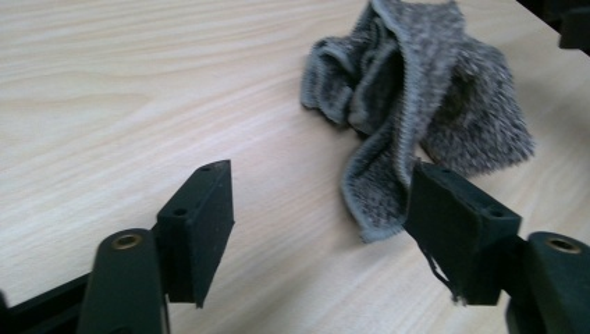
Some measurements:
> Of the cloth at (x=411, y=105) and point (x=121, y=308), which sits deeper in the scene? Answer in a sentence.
When the cloth at (x=411, y=105) and point (x=121, y=308) are compared by camera distance, the farther is the cloth at (x=411, y=105).
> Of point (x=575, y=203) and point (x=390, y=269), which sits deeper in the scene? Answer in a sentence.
When point (x=575, y=203) and point (x=390, y=269) are compared by camera distance, the farther is point (x=575, y=203).
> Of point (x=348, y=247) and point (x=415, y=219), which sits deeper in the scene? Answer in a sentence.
When point (x=348, y=247) and point (x=415, y=219) are compared by camera distance, the farther is point (x=348, y=247).
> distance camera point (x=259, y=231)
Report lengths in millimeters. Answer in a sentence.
Relative to the camera, point (x=259, y=231) sits at a depth of 135 millimeters.
